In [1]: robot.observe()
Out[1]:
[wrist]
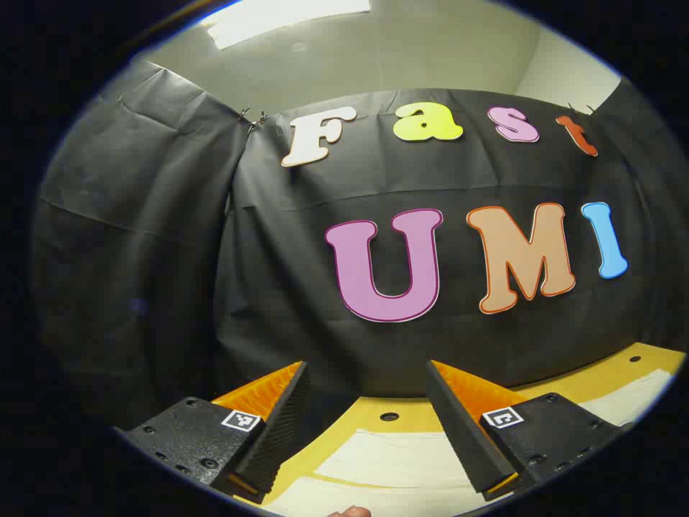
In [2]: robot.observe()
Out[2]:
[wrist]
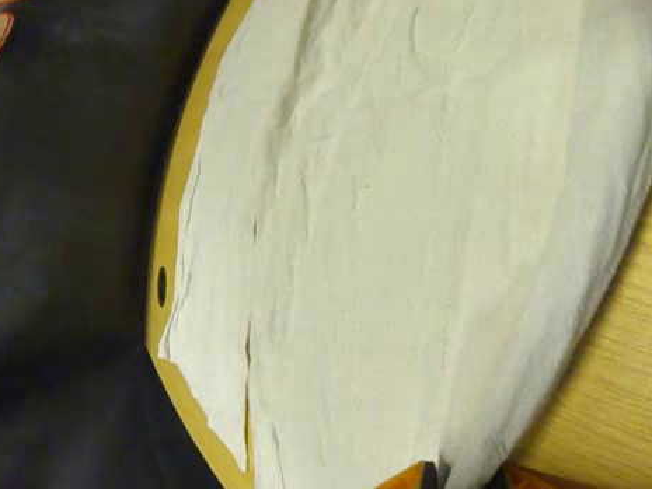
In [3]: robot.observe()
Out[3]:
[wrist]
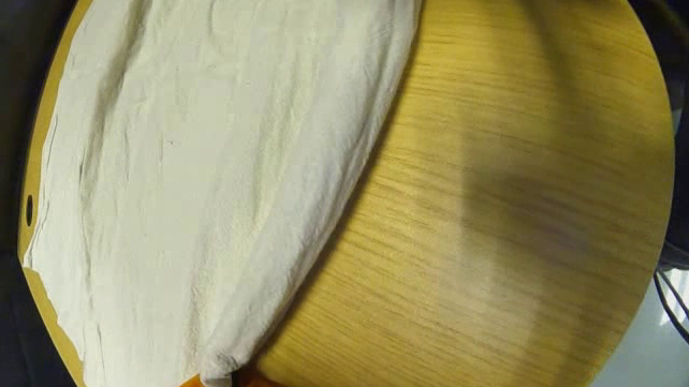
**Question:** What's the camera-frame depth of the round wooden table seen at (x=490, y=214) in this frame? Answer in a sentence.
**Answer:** The round wooden table seen at (x=490, y=214) has a depth from the camera of 8.7cm.

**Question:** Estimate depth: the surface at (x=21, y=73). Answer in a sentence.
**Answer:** The surface at (x=21, y=73) has a depth from the camera of 35.7cm.

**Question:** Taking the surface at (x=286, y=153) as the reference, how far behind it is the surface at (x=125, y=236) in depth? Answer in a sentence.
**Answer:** The depth of the surface at (x=125, y=236) exceeds that of the surface at (x=286, y=153) by 5.4cm.

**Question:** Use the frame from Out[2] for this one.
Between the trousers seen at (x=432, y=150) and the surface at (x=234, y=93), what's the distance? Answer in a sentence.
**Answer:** The trousers seen at (x=432, y=150) and the surface at (x=234, y=93) are 28.3cm apart.

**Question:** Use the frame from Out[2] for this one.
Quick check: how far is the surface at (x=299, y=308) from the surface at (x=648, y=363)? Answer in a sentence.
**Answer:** The surface at (x=648, y=363) lies at a distance from the surface at (x=299, y=308) of about 17.6cm.

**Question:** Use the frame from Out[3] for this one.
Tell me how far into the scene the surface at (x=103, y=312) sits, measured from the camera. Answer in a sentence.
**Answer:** Along the camera's viewing axis, the surface at (x=103, y=312) is 18.4cm out.

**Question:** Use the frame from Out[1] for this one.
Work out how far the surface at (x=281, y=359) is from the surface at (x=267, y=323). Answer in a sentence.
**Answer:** The surface at (x=267, y=323) lies at a distance from the surface at (x=281, y=359) of about 12.8cm.

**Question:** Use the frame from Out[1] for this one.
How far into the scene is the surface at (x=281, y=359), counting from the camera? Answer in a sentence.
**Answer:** Relative to the camera, the surface at (x=281, y=359) sits at a depth of 61.8cm.

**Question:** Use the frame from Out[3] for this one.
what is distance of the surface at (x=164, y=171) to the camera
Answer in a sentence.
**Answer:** The z-distance from the camera to the surface at (x=164, y=171) is 15.7cm.

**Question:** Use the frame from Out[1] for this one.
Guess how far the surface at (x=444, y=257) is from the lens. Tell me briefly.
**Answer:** The scene depth at the surface at (x=444, y=257) is 50.6cm.

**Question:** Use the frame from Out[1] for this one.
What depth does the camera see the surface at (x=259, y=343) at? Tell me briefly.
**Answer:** The depth of the surface at (x=259, y=343) is 62.4cm.

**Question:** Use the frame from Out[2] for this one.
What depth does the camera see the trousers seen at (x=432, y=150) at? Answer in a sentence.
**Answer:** The trousers seen at (x=432, y=150) appear at a camera distance of 15.9cm.

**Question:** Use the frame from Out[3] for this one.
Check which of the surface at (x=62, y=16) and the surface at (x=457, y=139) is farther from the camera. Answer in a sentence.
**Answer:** Of the surface at (x=62, y=16) and the surface at (x=457, y=139), the more remote from the camera is the surface at (x=62, y=16).

